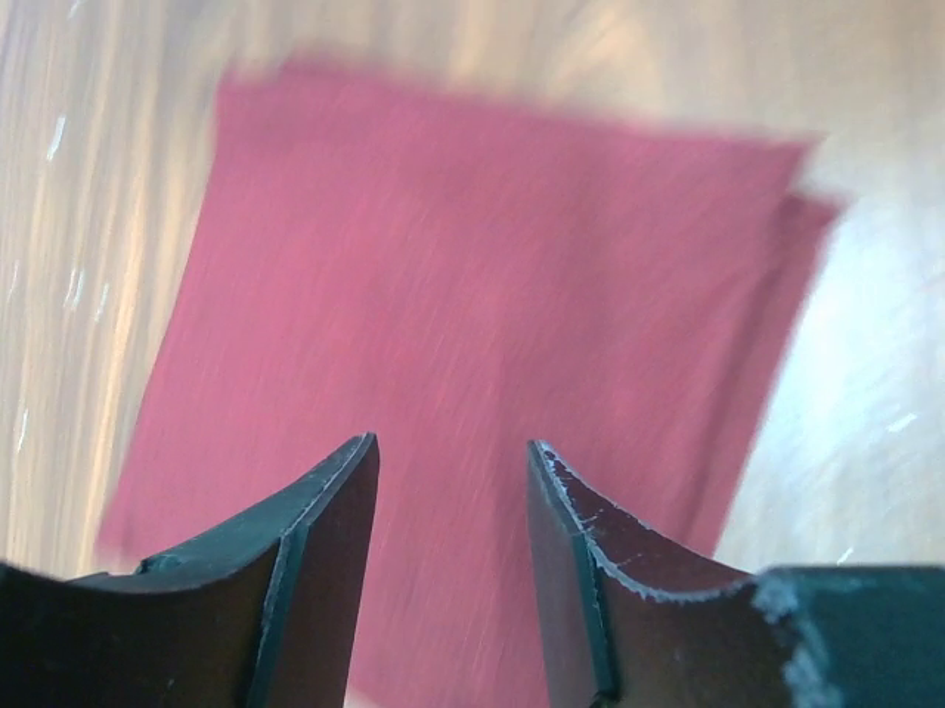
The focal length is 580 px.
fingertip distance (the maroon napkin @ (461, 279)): 11.0 cm.
